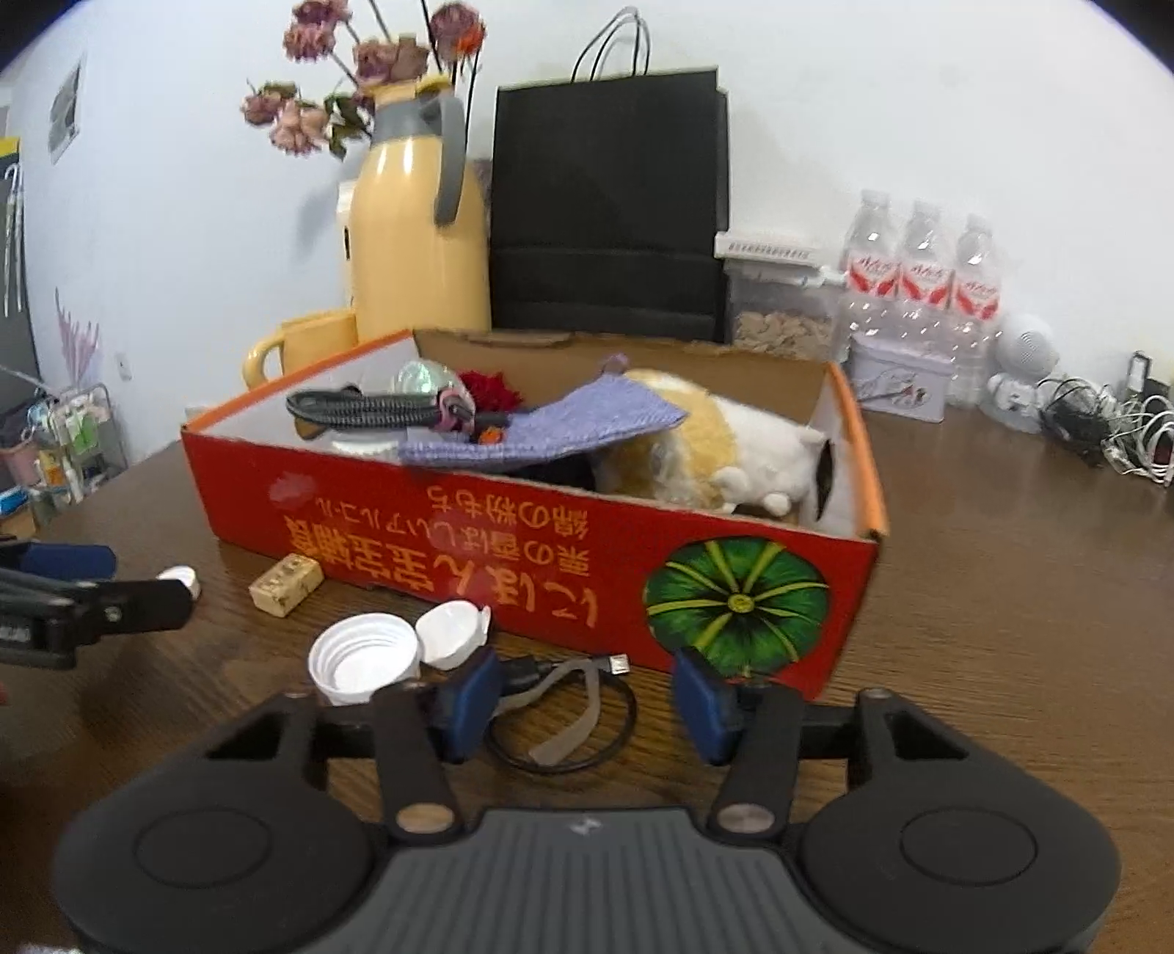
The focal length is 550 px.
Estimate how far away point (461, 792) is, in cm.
15.2
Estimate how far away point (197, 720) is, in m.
0.163
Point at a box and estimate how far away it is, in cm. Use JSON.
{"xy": [564, 564], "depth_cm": 18.1}
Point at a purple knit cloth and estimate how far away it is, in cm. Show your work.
Position in the image: (613, 409)
Endpoints: (411, 464), (657, 395)
Size in the image = sqrt((657 - 411)**2 + (464 - 395)**2) = 255 px
True size ~ 9.0 cm
Depth = focal length * true size / size in the image = 550 * 9.0 / 255 = 19.4 cm
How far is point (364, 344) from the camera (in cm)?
36.7
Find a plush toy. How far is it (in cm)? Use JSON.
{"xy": [731, 455], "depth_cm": 20.7}
